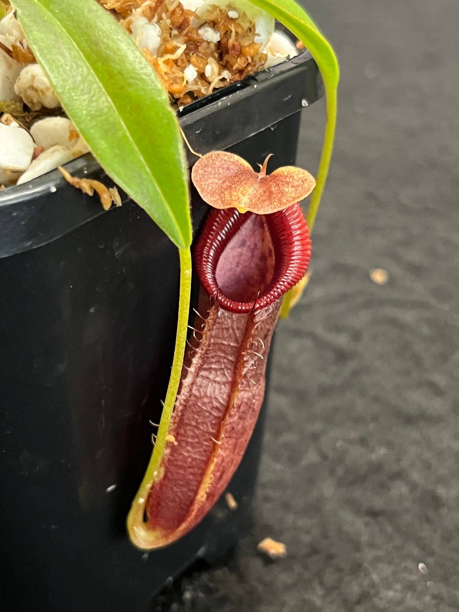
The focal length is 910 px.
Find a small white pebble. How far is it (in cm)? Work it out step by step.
Position in the image: (46, 163)
Endpoints: (17, 180), (70, 149)
Span in the image = sqrt((70 - 17)**2 + (180 - 149)**2) = 61 px
Real span ~ 1.1 cm
Depth = focal length * real span / span in the image = 910 * 1.1 / 61 = 16.4 cm
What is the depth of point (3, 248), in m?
0.155
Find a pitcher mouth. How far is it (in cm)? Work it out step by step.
Position in the image: (252, 256)
Endpoints: (199, 279), (308, 232)
Span in the image = sqrt((308 - 199)**2 + (279 - 232)**2) = 119 px
Real span ~ 2.5 cm
Depth = focal length * real span / span in the image = 910 * 2.5 / 119 = 19.1 cm
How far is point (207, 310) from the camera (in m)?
0.193
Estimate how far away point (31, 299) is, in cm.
16.4
